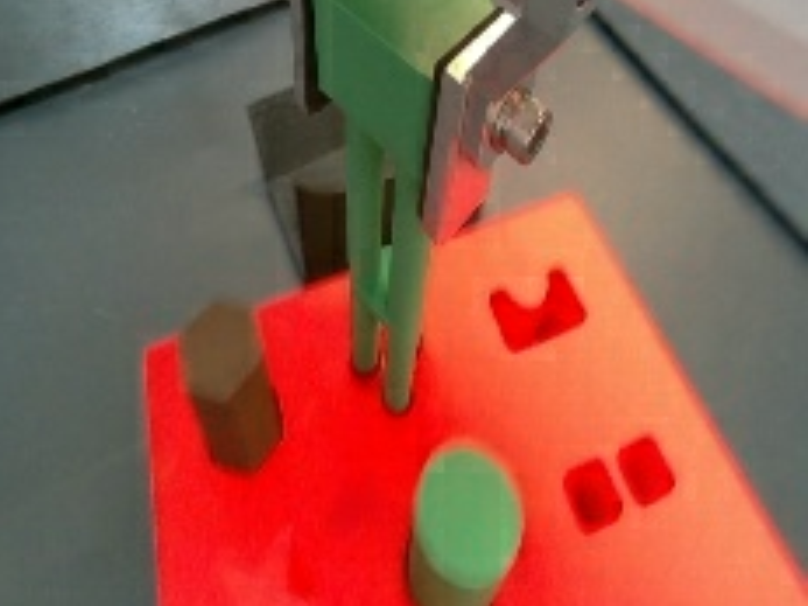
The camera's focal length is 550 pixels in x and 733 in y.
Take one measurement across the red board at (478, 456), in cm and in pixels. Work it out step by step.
Real span ≈ 23.7 cm
Edge pixels: (152, 477), (721, 442)
Span in pixels = √((721 - 152)² + (477 - 442)²) = 570 px
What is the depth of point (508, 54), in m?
0.12
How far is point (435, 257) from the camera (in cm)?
27.6
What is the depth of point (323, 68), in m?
0.14
